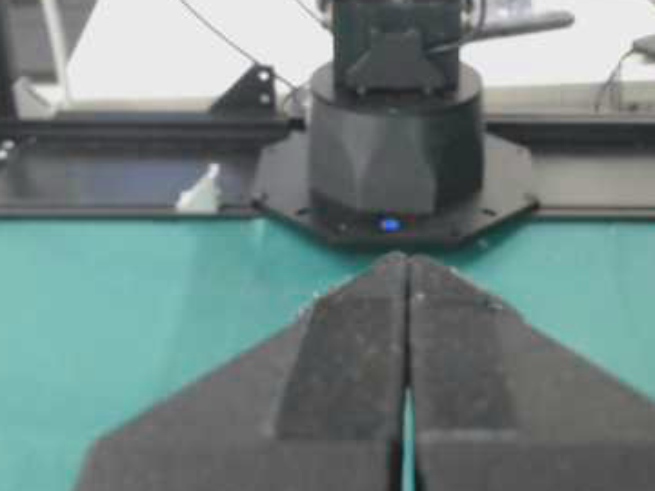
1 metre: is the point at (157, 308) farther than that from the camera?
no

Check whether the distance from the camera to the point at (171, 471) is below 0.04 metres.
no

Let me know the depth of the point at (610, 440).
About 0.093 metres.

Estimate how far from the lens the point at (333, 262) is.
That's 0.775 metres.

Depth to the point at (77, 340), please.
Roughly 0.699 metres from the viewpoint.

